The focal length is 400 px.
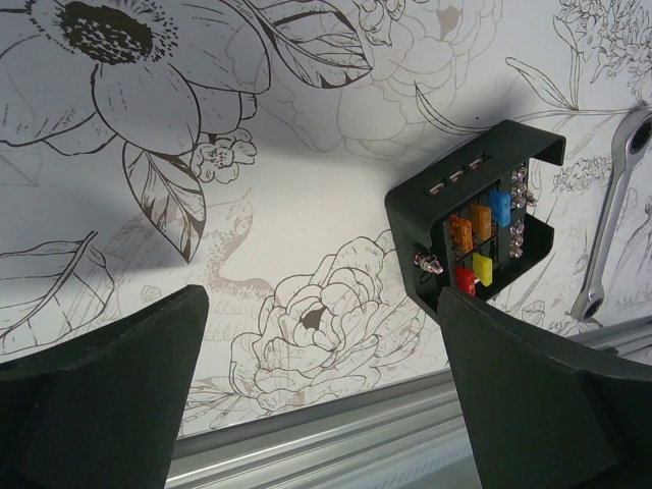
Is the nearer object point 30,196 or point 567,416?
point 567,416

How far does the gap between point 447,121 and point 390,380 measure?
18.9 cm

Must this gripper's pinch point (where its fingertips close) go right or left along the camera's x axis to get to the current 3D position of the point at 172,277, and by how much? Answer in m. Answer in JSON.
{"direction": "left", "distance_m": 0.056}

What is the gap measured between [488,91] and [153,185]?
0.533 feet

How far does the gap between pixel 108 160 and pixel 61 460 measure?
91 mm

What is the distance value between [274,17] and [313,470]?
11.67 inches

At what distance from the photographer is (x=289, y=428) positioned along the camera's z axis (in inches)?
10.21

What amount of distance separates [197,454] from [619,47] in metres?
0.34

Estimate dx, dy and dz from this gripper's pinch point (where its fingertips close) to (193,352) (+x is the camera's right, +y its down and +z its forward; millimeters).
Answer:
(-39, 19, -14)

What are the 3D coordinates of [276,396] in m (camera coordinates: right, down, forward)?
(-0.030, 0.089, 0.235)

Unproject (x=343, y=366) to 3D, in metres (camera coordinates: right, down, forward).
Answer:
(0.011, 0.077, 0.254)

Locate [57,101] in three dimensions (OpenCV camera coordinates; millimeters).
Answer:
(-78, -42, 114)

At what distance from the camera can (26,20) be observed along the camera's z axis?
103 mm

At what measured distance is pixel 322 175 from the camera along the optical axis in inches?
6.82

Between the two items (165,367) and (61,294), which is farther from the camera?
(61,294)

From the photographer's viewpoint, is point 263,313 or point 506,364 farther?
point 263,313

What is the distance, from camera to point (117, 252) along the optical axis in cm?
14.5

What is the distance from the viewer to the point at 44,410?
0.07 m

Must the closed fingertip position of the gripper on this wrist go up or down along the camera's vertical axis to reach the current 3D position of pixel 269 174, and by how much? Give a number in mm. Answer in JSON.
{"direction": "up", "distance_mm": 47}

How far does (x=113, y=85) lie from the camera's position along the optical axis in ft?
0.39

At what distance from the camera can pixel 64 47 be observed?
0.359ft

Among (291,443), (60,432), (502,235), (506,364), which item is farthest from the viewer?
(291,443)

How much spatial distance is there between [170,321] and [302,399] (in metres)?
0.16

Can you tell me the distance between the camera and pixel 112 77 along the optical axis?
118 mm

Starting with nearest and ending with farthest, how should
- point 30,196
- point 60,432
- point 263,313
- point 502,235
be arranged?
1. point 60,432
2. point 30,196
3. point 263,313
4. point 502,235

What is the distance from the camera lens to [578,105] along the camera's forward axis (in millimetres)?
240

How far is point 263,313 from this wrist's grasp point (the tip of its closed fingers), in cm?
5.5
